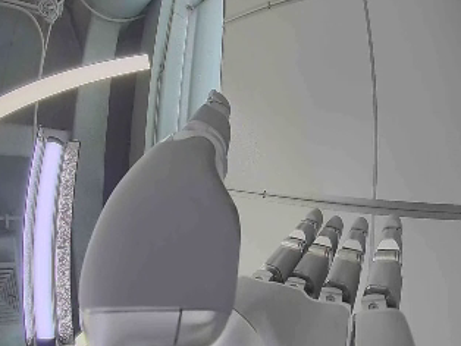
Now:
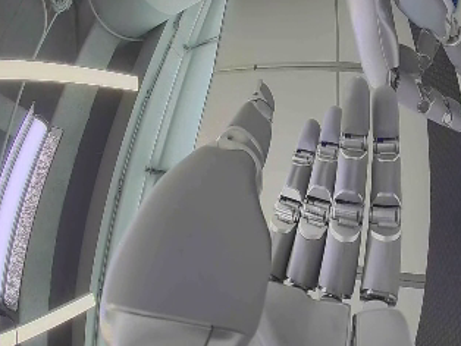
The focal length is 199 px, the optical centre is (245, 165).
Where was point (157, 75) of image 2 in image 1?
[166, 46]
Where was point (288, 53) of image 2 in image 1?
out of view
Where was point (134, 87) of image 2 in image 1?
[145, 66]
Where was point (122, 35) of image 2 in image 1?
[122, 18]
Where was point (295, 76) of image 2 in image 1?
[316, 4]
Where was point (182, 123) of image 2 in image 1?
[203, 86]
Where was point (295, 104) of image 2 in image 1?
[321, 35]
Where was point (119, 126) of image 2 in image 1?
[139, 109]
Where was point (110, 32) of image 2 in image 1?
[110, 20]
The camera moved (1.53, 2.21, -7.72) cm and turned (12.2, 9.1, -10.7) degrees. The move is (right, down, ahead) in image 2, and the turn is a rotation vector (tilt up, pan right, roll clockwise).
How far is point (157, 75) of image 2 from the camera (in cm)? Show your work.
Match in image 1: (166, 46)
Lens distortion: too large to triangulate
Depth ~ 153.5 cm
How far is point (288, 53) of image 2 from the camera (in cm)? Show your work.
Match in image 1: out of view, so can't triangulate
Depth ~ 118.5 cm
